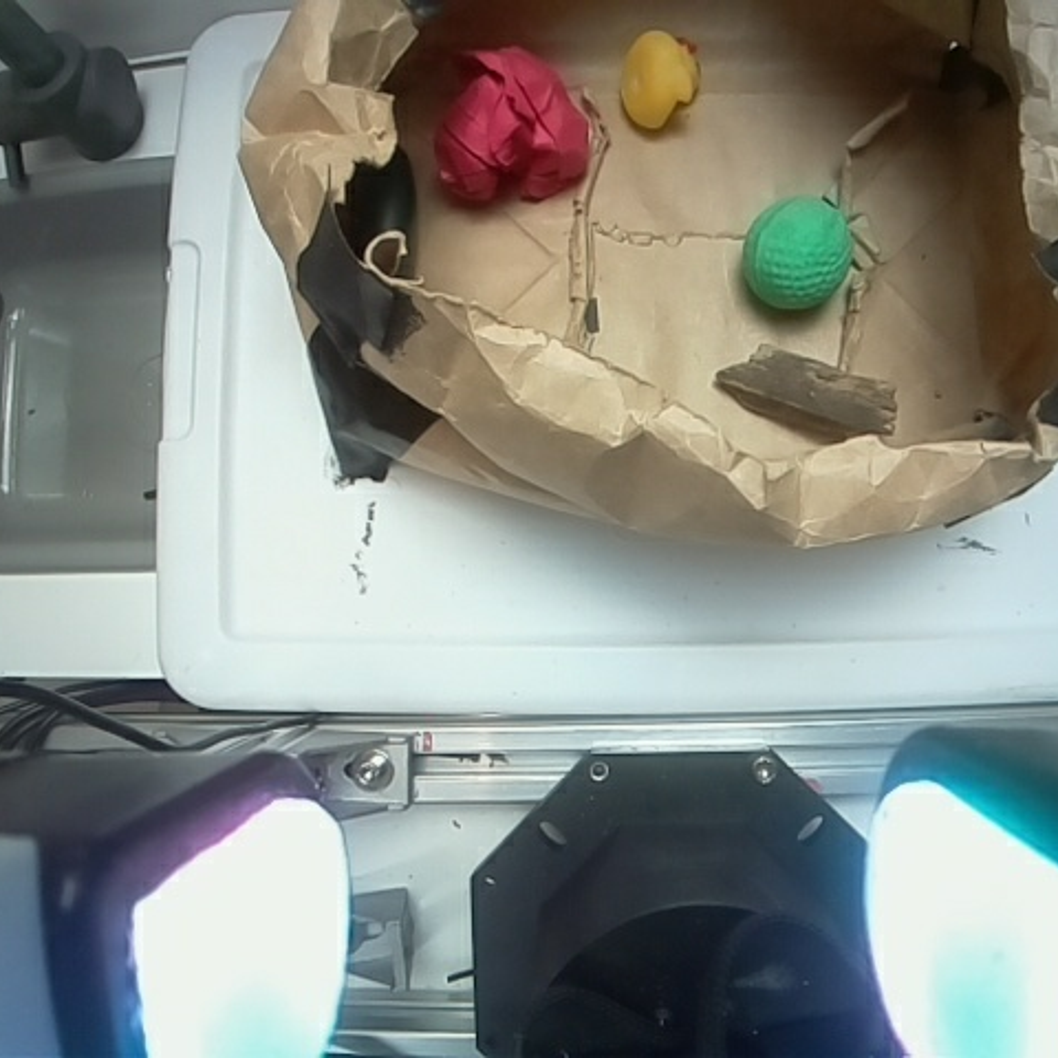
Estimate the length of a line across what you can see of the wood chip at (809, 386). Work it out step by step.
Physical size: about 2.5 cm
Opposite edges: (797, 426), (817, 363)
Size in the image = sqrt((817 - 797)^2 + (426 - 363)^2) = 66 px
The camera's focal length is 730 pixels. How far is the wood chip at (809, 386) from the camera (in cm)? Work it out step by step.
Distance from the camera = focal length * physical size / size in the image = 730 * 2.5 / 66 = 27.7 cm
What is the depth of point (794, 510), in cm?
18.8
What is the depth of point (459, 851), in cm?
28.1
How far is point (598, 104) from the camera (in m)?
0.29
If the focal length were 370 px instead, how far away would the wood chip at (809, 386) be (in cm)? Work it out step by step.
Distance from the camera = focal length * physical size / size in the image = 370 * 2.5 / 66 = 14.0 cm
